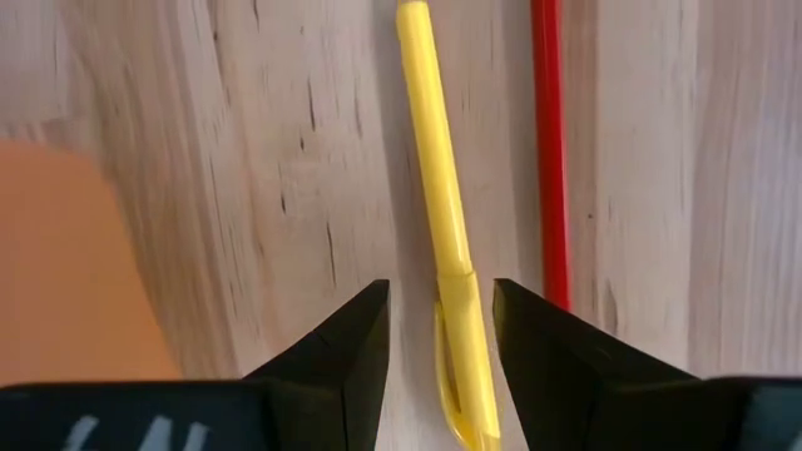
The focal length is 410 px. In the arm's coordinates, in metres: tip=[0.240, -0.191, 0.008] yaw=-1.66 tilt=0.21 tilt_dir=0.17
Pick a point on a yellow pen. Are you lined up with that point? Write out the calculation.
Yellow pen: pixel (469, 406)
Where the gripper would land: (445, 282)
Gap right in the picture ≈ 0.008 m
Gap up in the picture ≈ -0.040 m
Picture right, in the arm's axes = (cos(yaw), sin(yaw)) = (cos(-1.66), sin(-1.66)) = (-0.089, -0.996)
Picture up, in the arm's axes = (-sin(yaw), cos(yaw)) = (0.996, -0.089)
Move = gap right × picture right + gap up × picture up = 0.008 × (-0.089, -0.996) + (-0.040) × (0.996, -0.089) = (-0.041, -0.004) m
New position = tip + move = (0.240, -0.191) + (-0.041, -0.004) = (0.199, -0.195) m
Length of the move = √((-0.041)² + (-0.004)²) = 0.041 m
Lined up (within 0.02 m)? 0.041 ≥ 0.02, so no
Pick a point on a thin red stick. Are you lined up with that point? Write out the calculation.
Thin red stick: pixel (558, 286)
Where the gripper would land: (445, 282)
Gap right in the picture ≈ 0.034 m
Gap up in the picture ≈ -0.003 m
Picture right, in the arm's axes = (cos(yaw), sin(yaw)) = (cos(-1.66), sin(-1.66)) = (-0.089, -0.996)
Picture up, in the arm's axes = (-sin(yaw), cos(yaw)) = (0.996, -0.089)
Move = gap right × picture right + gap up × picture up = 0.034 × (-0.089, -0.996) + (-0.003) × (0.996, -0.089) = (-0.006, -0.034) m
New position = tip + move = (0.240, -0.191) + (-0.006, -0.034) = (0.234, -0.225) m
Length of the move = √((-0.006)² + (-0.034)²) = 0.035 m
Lined up (within 0.02 m)? 0.035 ≥ 0.02, so no
